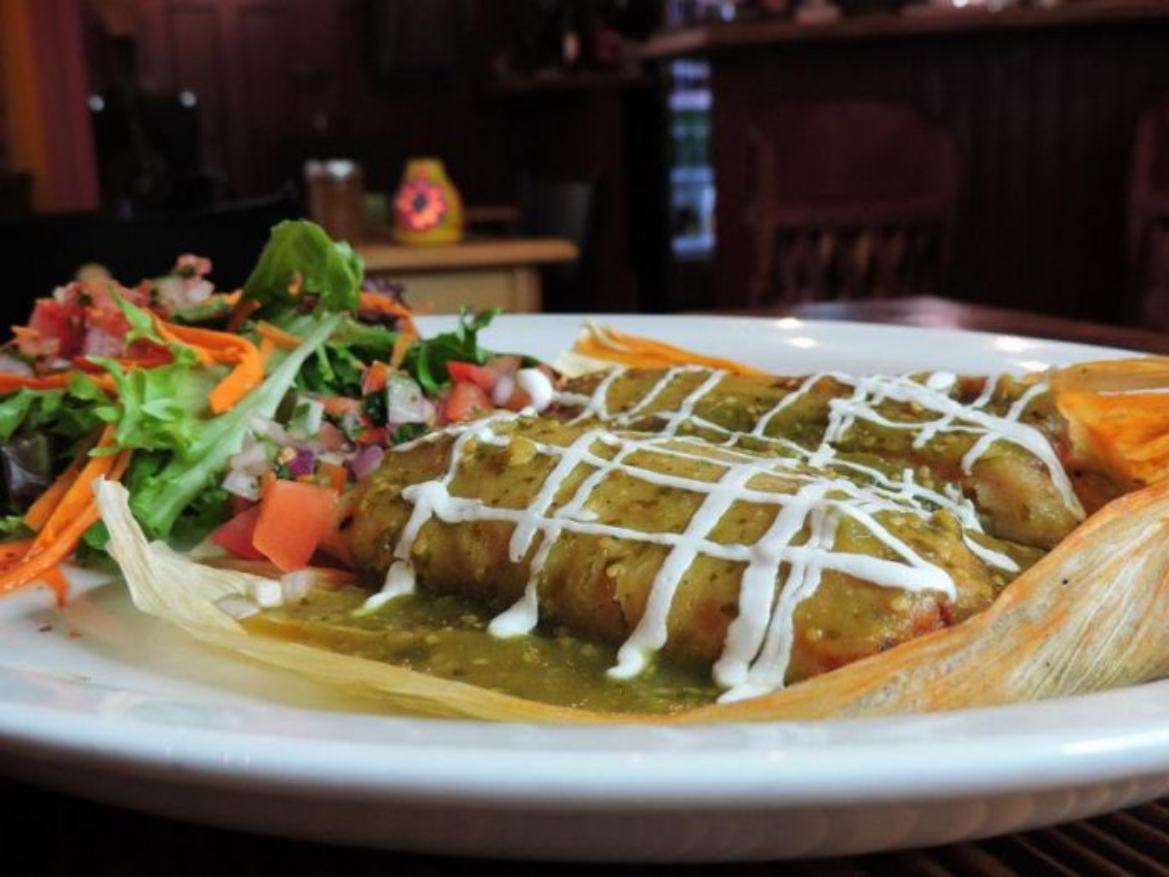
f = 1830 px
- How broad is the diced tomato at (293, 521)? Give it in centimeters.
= 1.3
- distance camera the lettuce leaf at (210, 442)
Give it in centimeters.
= 36.9
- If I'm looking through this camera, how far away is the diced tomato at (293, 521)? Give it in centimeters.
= 34.5
